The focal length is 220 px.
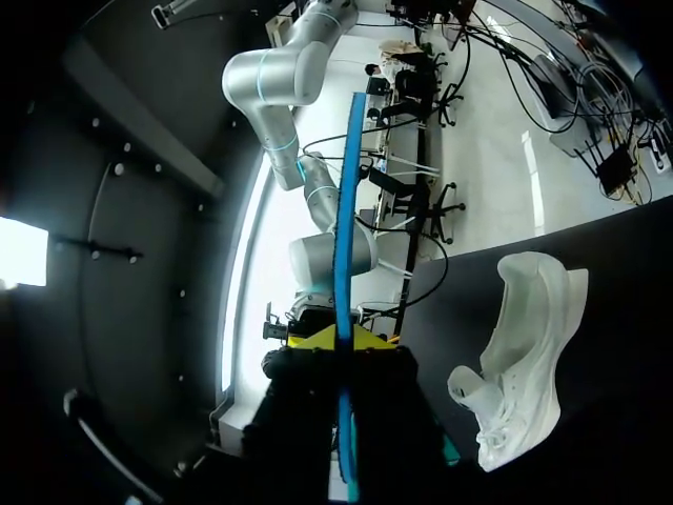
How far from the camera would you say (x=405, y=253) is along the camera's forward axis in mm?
3265

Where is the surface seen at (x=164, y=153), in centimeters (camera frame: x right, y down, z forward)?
(-190.9, -102.2, 166.2)

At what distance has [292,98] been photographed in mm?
311

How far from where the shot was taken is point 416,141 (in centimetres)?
345.2

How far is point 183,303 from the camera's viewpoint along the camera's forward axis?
287.0 cm

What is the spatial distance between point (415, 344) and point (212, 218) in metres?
3.584

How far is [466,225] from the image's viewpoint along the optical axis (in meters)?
1.844

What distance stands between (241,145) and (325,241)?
12.654 feet

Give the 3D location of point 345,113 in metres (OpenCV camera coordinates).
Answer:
(0.081, -2.535, 3.640)

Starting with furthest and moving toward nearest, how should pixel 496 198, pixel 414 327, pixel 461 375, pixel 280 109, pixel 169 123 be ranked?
pixel 169 123 → pixel 496 198 → pixel 414 327 → pixel 280 109 → pixel 461 375

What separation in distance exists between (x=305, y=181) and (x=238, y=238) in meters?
2.729

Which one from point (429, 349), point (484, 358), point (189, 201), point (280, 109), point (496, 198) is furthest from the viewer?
point (189, 201)

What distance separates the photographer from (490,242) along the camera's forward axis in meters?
1.403

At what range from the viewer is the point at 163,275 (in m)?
2.394

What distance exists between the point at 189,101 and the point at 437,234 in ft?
12.471

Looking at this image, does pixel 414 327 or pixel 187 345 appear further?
pixel 187 345

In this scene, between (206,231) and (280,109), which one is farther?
(206,231)

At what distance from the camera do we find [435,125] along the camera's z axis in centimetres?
293.1

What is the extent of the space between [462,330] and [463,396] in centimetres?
31.9

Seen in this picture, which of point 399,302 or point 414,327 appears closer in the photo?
point 414,327

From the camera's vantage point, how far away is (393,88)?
329.4 cm

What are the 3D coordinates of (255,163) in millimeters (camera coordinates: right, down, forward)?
(-1331, -1298, 3077)

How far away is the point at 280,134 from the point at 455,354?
2.070 ft
